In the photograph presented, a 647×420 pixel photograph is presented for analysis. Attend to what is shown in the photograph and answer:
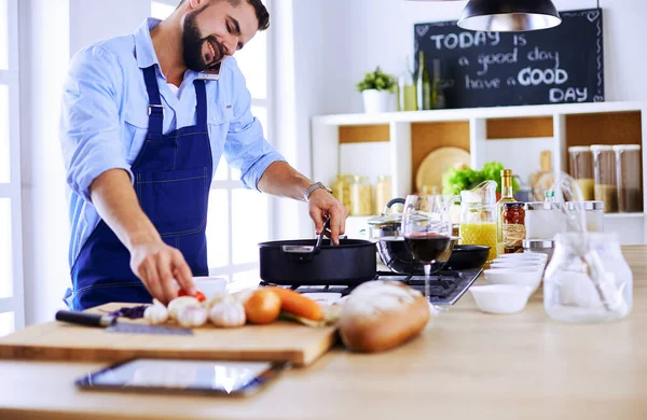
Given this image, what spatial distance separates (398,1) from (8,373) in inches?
171

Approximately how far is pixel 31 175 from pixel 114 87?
908mm

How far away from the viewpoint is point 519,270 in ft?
5.66

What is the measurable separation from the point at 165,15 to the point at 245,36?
58.4 inches

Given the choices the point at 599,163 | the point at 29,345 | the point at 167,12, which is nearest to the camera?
the point at 29,345

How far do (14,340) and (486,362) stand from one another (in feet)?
2.37

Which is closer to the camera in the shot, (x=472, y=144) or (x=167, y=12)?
(x=167, y=12)

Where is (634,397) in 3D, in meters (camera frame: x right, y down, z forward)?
(0.36, 0.22, 0.91)

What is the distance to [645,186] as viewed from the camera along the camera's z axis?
440 cm

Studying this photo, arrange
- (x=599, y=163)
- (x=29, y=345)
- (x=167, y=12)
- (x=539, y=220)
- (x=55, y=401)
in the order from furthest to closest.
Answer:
(x=599, y=163)
(x=167, y=12)
(x=539, y=220)
(x=29, y=345)
(x=55, y=401)

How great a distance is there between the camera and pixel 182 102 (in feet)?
7.34

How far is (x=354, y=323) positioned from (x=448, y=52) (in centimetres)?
404

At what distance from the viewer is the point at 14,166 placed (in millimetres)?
2709

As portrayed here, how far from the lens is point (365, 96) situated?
4.91 metres

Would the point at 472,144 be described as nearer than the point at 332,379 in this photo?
No

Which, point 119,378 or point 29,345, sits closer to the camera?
point 119,378

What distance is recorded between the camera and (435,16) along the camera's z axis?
500 centimetres

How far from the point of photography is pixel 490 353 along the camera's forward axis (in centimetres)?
115

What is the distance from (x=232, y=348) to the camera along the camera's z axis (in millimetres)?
1140

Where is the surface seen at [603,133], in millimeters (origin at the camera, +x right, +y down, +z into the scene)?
(1680, -463, 4754)

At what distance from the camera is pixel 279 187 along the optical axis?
255 cm

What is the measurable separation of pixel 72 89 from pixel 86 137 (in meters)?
0.22

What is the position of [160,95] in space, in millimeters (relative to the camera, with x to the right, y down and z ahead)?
(-444, -312, 2154)
